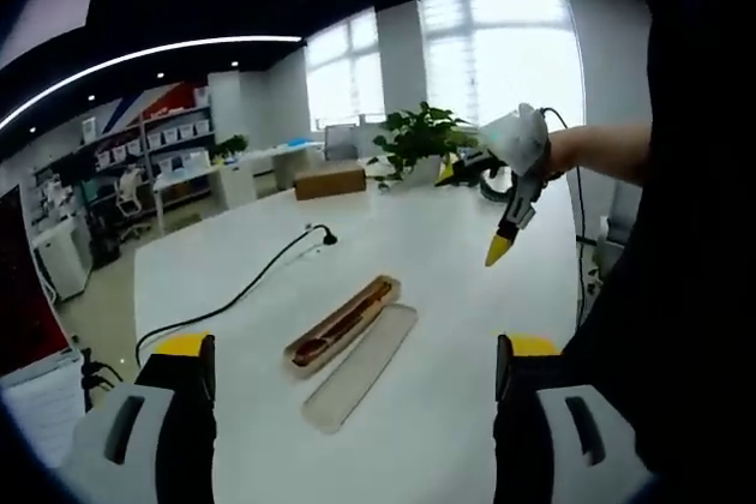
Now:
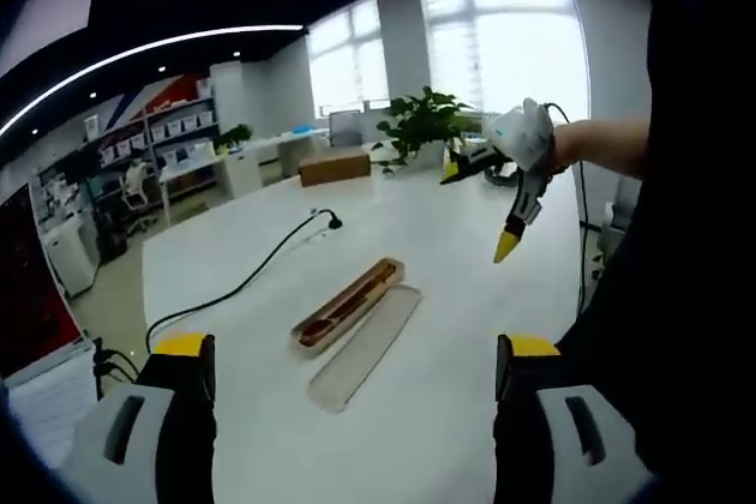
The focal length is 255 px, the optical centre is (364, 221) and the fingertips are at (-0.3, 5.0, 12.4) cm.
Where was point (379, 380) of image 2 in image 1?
[376, 400]
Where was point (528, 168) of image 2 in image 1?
[522, 173]
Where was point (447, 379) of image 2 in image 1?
[443, 396]
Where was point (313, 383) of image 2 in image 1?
[308, 403]
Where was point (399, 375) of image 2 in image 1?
[395, 394]
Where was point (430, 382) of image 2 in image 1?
[427, 400]
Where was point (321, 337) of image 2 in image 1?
[315, 357]
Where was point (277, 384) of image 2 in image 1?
[271, 403]
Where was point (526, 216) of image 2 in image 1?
[519, 220]
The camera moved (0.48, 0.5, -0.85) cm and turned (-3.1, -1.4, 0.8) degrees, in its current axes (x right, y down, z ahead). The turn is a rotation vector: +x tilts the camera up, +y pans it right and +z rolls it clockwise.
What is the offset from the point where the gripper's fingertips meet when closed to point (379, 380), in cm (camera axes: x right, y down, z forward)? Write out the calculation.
In image 1: (376, 400)
Lens distortion: too large to triangulate
Depth ≈ 27.9 cm
Right of the camera ≈ 1.9 cm
Down from the camera ≈ 20.3 cm
Offset = (right, down, depth) - fingertips = (1.9, 20.3, 27.9) - (-0.3, 5.0, 12.4) = (2.2, 15.3, 15.5) cm
Between the fingers? no
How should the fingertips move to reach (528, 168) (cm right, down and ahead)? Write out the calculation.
In image 1: (522, 173)
Lens distortion: too large to triangulate
Depth ≈ 24.7 cm
Right of the camera ≈ 19.1 cm
Down from the camera ≈ -6.2 cm
Offset = (right, down, depth) - fingertips = (19.1, -6.2, 24.7) - (-0.3, 5.0, 12.4) = (19.4, -11.2, 12.3) cm
Between the fingers? no
